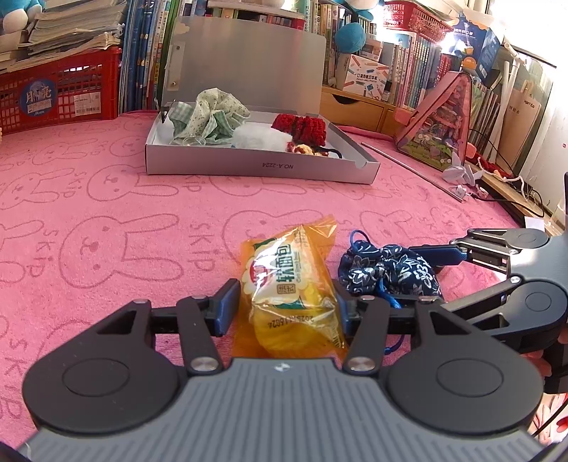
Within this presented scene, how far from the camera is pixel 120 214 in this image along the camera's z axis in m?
0.206

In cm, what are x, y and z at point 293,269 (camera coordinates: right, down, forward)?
(0.5, 2.3, 13.0)

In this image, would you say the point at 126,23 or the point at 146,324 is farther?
the point at 126,23

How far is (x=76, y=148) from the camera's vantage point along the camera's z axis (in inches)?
11.34

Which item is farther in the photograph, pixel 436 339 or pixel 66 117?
pixel 66 117

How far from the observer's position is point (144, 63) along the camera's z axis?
1.264 ft

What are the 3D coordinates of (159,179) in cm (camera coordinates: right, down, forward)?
(-13.4, -4.7, 26.2)

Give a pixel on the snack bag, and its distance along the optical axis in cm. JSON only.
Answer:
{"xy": [289, 290], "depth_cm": 12.1}

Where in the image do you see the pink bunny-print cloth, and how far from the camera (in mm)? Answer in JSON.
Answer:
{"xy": [107, 220], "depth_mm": 195}

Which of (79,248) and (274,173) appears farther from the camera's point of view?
(274,173)

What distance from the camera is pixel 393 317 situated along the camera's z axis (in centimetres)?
9.2

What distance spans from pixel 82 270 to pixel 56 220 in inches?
3.05

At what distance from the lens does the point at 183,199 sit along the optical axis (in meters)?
0.243

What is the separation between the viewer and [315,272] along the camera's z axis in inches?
5.16

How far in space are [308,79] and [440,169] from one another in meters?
0.366

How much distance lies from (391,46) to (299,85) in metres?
0.299

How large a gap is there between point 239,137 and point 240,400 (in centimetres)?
29.4

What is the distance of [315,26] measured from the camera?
0.499 metres

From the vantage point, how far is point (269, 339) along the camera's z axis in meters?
0.112
